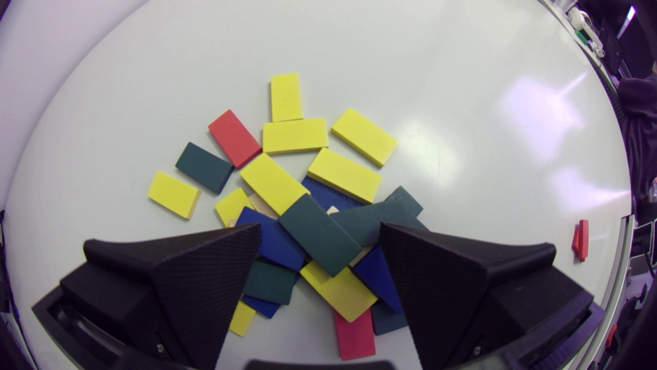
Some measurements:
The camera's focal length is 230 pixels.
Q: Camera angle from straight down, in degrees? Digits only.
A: 14
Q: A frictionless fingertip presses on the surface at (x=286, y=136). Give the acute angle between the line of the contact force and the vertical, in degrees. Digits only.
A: 0
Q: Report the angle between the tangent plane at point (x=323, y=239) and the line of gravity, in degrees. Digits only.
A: 89
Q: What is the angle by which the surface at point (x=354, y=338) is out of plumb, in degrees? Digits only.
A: 89
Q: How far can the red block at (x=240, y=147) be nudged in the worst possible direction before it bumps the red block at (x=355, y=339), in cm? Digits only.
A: 10.3
